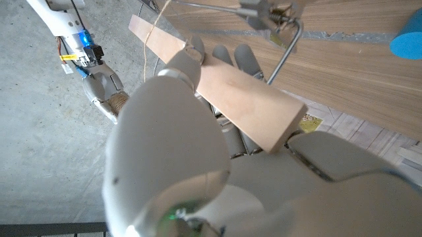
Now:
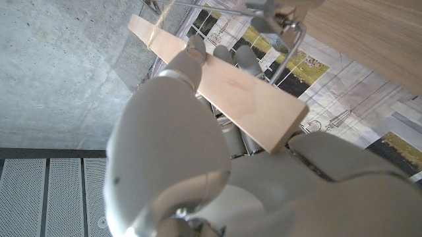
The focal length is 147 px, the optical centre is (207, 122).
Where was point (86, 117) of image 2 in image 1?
[89, 184]
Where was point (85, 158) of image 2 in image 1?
[79, 234]
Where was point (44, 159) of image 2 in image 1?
[35, 236]
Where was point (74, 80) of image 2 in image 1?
[86, 148]
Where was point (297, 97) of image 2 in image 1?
hidden
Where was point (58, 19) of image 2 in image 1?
[85, 99]
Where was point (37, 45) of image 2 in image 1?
[63, 120]
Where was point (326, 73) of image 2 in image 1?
[321, 125]
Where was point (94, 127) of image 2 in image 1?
[96, 195]
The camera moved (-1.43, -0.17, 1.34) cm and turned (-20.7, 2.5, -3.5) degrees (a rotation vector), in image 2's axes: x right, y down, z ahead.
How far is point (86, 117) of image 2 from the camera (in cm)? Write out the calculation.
Same point in image 1: (89, 184)
Lens distortion: small, but non-square pixels can throw off triangulation
Depth by eye ≈ 111.5 cm
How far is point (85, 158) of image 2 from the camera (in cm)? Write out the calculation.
Same point in image 1: (79, 234)
Lens distortion: small, but non-square pixels can throw off triangulation
Depth by eye ≈ 127.0 cm
